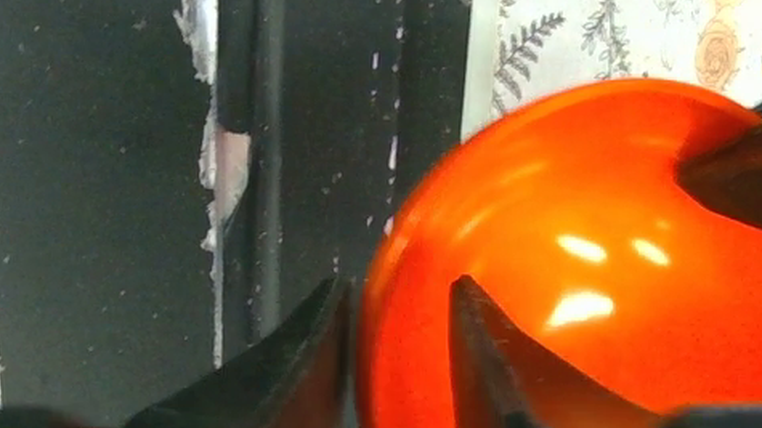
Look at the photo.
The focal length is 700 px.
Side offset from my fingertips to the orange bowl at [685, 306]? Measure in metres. Right: 0.071 m
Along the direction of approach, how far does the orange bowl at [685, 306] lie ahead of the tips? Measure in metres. 0.009 m
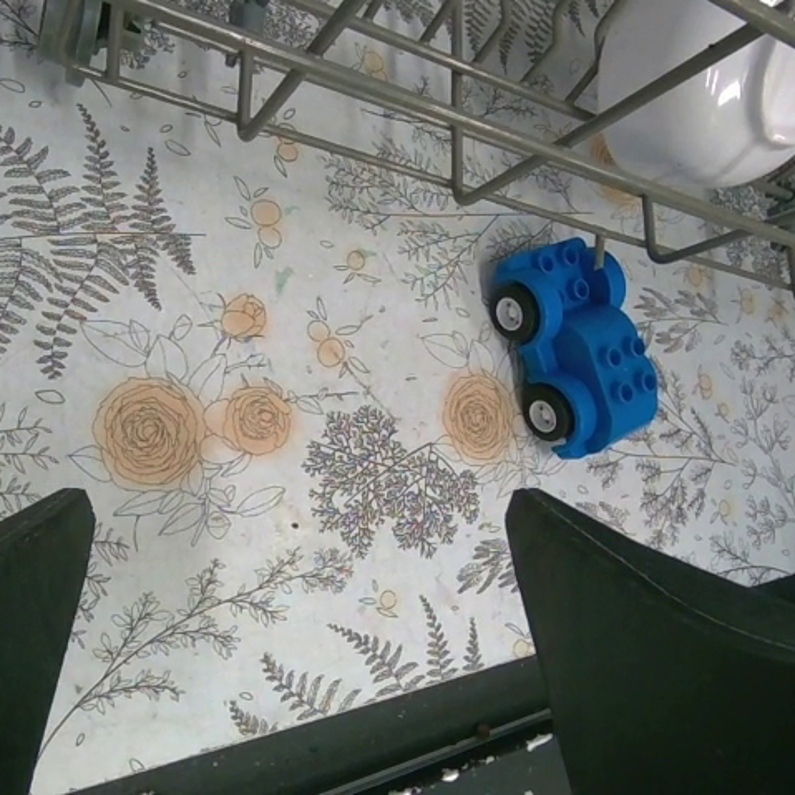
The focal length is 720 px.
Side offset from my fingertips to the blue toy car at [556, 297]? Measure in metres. Right: 0.106 m
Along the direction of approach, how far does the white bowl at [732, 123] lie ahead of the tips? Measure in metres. 0.168 m
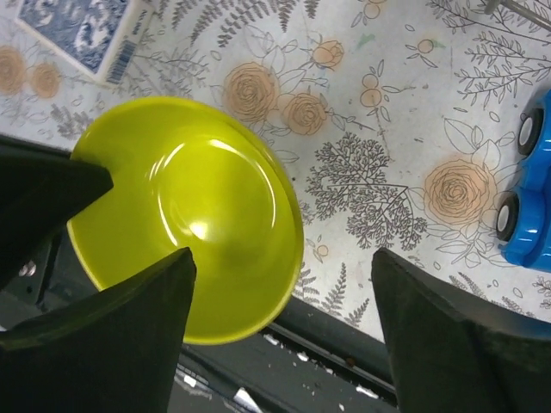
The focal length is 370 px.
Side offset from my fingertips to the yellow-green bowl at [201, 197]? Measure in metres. Left: 0.044 m
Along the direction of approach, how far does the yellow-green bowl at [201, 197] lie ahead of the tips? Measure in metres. 0.051 m
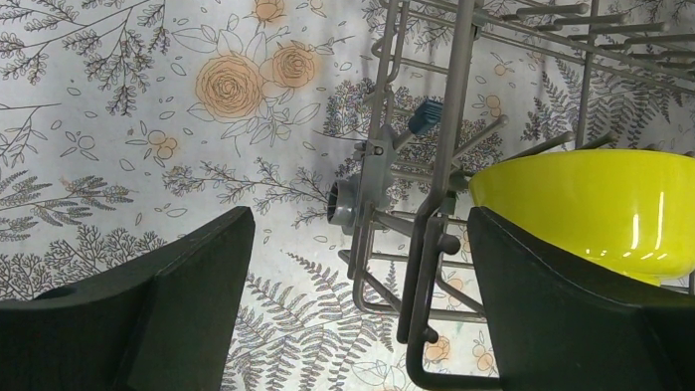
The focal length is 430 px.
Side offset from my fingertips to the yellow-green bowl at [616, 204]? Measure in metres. Right: 0.100 m
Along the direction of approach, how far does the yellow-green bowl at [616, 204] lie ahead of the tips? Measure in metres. 0.012 m
